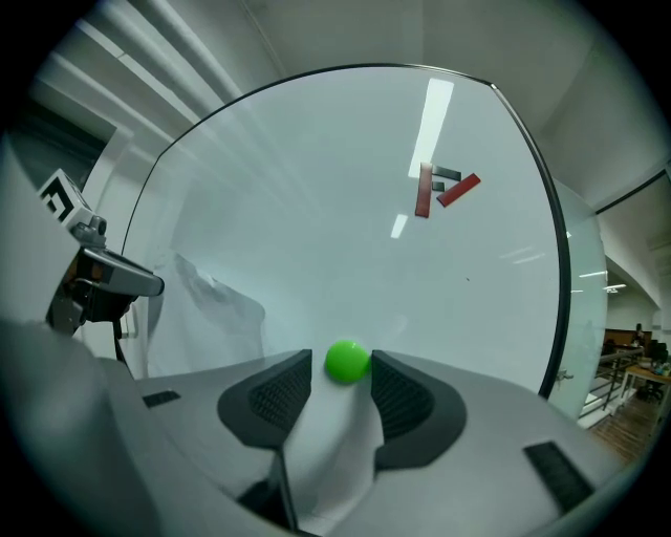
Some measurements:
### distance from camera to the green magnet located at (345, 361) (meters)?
0.100 m

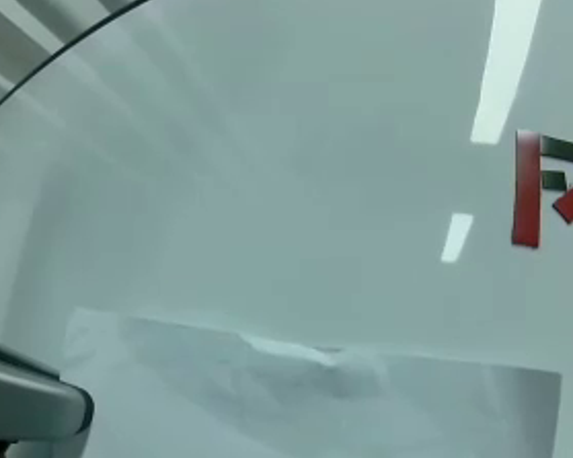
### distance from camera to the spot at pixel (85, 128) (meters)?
0.273 m

